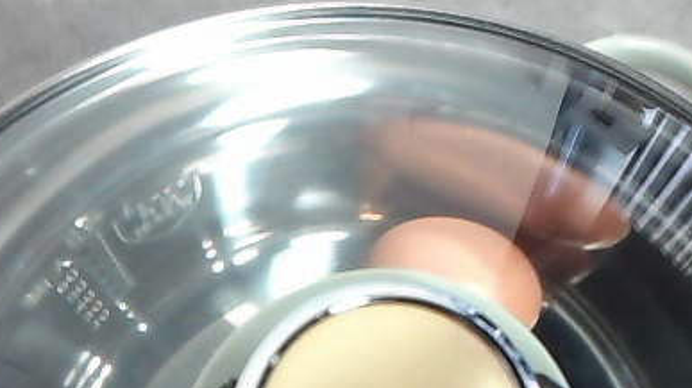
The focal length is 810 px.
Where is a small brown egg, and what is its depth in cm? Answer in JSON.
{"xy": [467, 263], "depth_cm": 21.8}
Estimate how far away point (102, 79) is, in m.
0.207
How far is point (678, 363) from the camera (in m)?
0.228
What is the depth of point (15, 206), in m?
0.199
